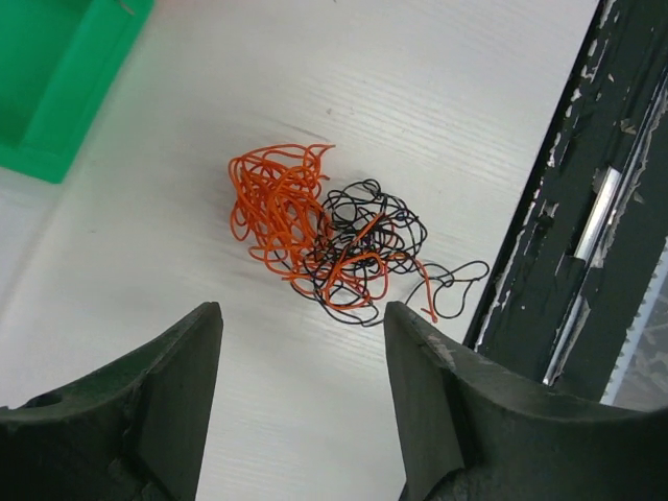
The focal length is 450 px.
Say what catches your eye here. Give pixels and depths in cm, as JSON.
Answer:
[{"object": "table", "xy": [443, 84], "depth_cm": 31.1}]

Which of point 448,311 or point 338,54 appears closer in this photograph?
point 338,54

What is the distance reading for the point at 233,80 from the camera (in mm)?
286

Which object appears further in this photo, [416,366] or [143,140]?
[143,140]

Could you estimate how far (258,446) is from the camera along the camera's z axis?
0.320 metres

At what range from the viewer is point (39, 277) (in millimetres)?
278

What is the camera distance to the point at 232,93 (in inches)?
11.28

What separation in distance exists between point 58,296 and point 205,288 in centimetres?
9.4

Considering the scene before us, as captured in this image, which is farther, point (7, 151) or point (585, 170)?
point (585, 170)

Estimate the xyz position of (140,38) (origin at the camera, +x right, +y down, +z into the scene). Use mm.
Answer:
(-120, -132, 272)

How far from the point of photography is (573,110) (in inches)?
13.00

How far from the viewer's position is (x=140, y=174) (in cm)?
28.2

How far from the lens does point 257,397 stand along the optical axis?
31.5 centimetres

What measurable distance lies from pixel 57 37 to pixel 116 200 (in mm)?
103

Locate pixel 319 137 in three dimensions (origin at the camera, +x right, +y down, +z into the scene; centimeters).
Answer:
(-1.0, -7.5, 30.0)

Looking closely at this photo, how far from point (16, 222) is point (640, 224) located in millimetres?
425

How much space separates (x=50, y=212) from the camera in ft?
0.898

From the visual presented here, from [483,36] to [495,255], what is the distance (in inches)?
5.99
